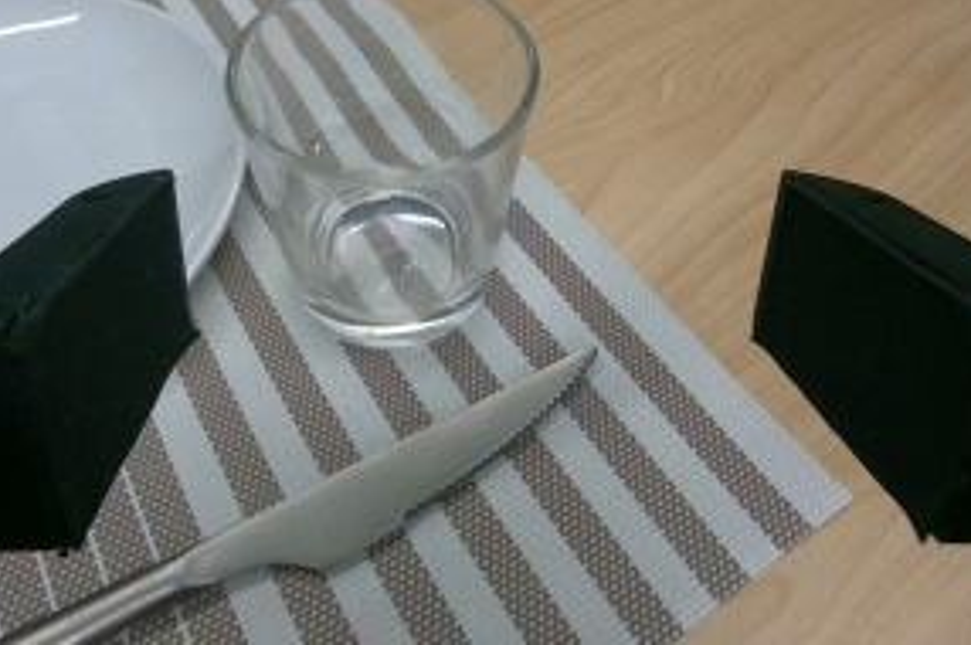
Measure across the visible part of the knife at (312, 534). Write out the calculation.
Physical span ≈ 1.8 cm
Edge pixels: (296, 501), (328, 565)
Span in pixels = √((328 − 296)² + (565 − 501)²) = 72 px
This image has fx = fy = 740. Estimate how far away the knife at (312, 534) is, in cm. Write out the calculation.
Depth = focal length × physical span ÷ span in pixels = 740 × 1.8 ÷ 72 = 18.5 cm
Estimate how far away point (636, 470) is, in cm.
20.3
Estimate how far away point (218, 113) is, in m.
0.26
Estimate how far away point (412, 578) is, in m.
0.18
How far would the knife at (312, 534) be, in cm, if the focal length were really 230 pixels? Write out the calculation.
Depth = focal length × physical span ÷ span in pixels = 230 × 1.8 ÷ 72 = 5.8 cm
